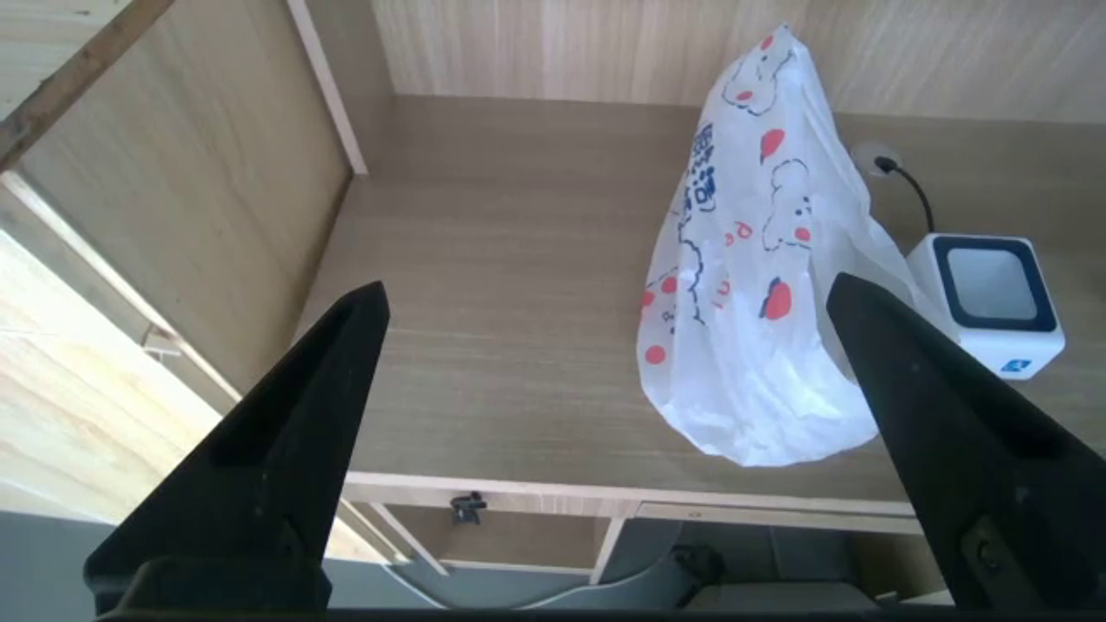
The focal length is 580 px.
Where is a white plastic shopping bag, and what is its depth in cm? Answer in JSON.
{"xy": [769, 227], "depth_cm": 40.4}
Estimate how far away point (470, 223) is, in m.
0.585
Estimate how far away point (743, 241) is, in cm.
41.9
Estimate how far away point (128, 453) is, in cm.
59.8
